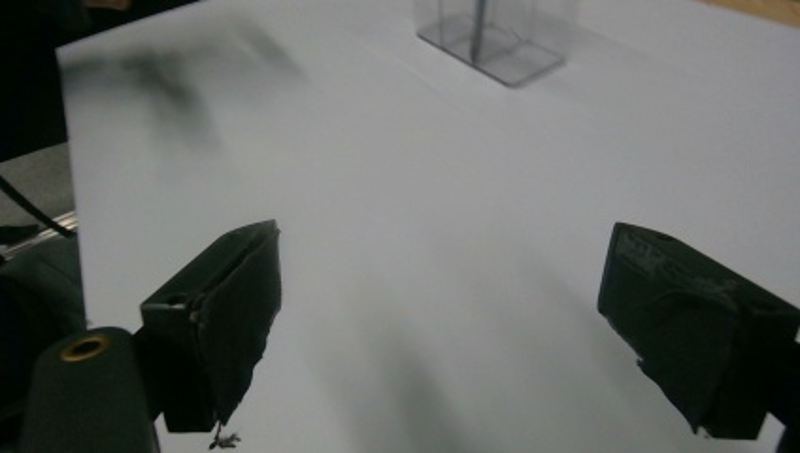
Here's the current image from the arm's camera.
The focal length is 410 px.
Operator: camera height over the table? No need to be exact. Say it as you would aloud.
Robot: seventeen centimetres
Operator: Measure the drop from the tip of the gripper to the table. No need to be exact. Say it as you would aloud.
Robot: eight centimetres
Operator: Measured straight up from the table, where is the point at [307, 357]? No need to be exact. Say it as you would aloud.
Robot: zero centimetres
